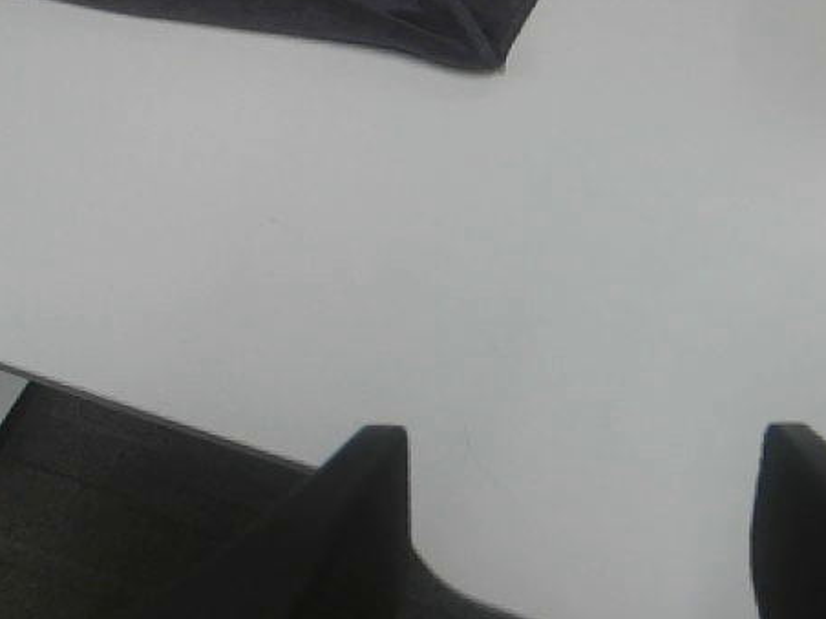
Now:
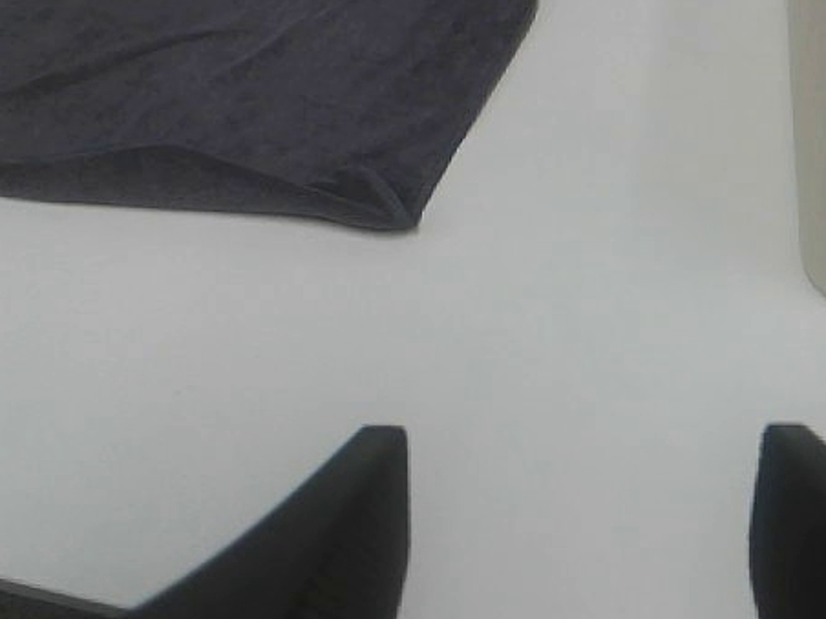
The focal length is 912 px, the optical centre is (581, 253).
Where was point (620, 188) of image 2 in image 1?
[724, 35]
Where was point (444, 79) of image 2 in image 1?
out of view
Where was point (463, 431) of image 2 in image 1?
[538, 290]
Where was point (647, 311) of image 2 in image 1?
[742, 175]
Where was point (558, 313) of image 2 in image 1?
[645, 171]
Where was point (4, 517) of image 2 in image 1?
[91, 338]
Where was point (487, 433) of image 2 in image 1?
[562, 294]
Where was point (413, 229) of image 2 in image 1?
[499, 69]
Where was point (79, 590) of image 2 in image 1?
[162, 414]
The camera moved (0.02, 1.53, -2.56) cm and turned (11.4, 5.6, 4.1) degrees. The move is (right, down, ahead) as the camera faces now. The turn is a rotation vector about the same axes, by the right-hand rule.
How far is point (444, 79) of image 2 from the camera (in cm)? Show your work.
Same point in image 1: out of view, so can't triangulate
Estimated depth ~ 53.2 cm
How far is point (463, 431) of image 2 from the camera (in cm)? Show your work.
Same point in image 1: (538, 290)
Lens distortion: small
With the camera's turn undone = (538, 290) rotated by (-11.4, -5.6, -4.1) degrees = (455, 483)
Disparity in y = 483 - 431 = 52 px
Pixels from centre = 483 - 253 = 230 px
Depth = (focal length * move down - pixels from centre * move ahead) / disparity = (912 * 1.53 - 230 * (-2.56)) / 52 = (1395.36 - (-588.8)) / 52 = 1984.16 / 52 = 38.2 cm
